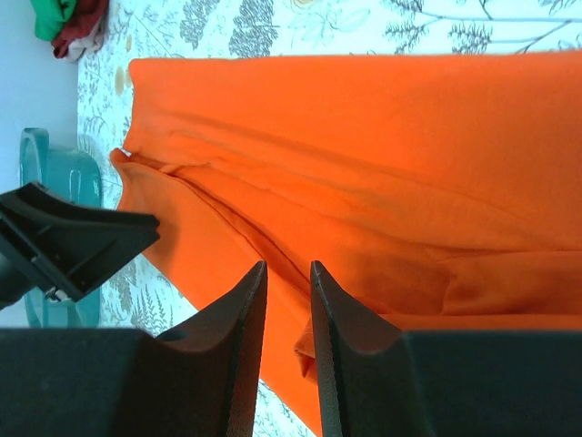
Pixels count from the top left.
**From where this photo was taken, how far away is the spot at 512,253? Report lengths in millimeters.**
129 millimeters.

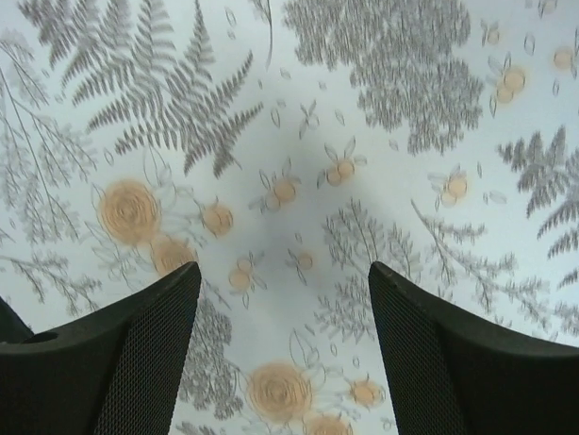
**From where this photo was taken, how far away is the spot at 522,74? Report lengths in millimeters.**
188 millimeters.

